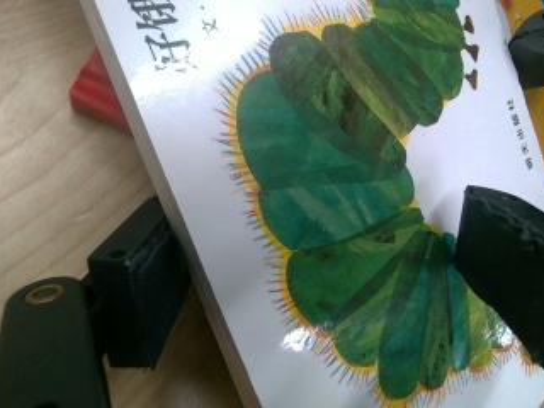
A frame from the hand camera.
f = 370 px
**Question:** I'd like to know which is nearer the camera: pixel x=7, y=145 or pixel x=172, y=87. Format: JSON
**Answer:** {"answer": "pixel x=172, y=87"}

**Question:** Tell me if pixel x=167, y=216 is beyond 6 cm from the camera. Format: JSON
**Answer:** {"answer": true}

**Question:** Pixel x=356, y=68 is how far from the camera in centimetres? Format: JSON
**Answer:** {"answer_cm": 8.3}

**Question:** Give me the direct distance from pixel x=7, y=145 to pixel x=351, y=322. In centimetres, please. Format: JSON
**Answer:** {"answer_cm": 9.1}

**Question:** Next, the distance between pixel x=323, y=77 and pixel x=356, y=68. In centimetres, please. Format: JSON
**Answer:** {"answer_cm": 1.0}

